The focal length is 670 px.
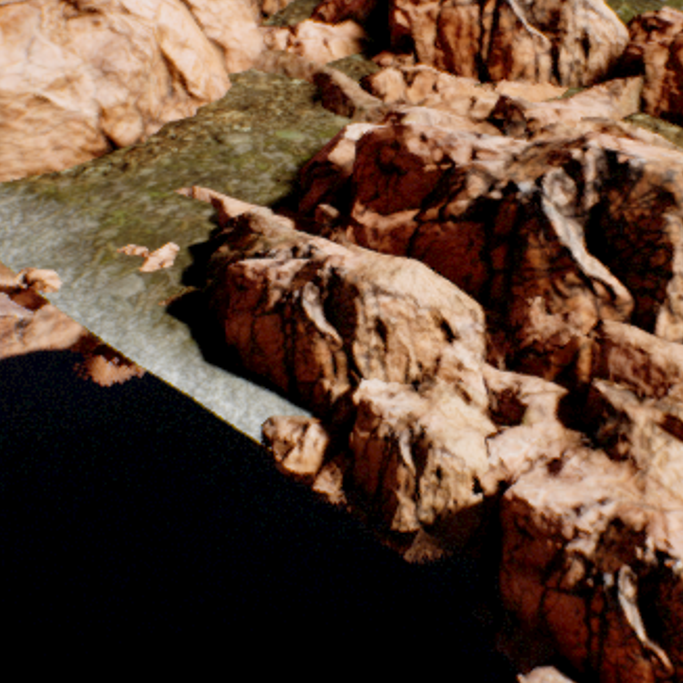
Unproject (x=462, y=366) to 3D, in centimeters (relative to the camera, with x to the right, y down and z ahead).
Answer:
(391, 74, 2115)

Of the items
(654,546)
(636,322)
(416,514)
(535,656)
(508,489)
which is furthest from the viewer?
(636,322)

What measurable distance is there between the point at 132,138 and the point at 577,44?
2882 cm

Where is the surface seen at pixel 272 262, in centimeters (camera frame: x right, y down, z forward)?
(-221, -279, 2327)

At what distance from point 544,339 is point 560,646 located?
333 inches

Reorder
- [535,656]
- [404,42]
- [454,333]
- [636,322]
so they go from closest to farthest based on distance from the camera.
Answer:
[535,656]
[636,322]
[454,333]
[404,42]

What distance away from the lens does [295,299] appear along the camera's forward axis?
2177cm

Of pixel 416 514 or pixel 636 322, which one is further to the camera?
pixel 636 322

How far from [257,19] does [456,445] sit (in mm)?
41422

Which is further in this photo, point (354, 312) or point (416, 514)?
point (354, 312)

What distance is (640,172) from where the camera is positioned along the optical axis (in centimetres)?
2080

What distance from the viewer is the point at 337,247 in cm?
2438

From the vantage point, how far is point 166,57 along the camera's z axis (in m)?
37.3

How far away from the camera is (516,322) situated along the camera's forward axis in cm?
2108

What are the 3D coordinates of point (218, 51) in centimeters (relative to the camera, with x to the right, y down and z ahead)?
(-776, -1858, 4208)

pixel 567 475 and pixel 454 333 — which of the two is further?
pixel 454 333

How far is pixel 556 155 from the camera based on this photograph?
2234 centimetres

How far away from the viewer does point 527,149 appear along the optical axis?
79.4ft

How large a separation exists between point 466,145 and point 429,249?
4.70 m

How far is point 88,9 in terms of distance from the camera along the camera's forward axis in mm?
35047

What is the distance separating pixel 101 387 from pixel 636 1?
56.6 meters

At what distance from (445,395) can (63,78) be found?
24.7 metres

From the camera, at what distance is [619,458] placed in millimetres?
17895
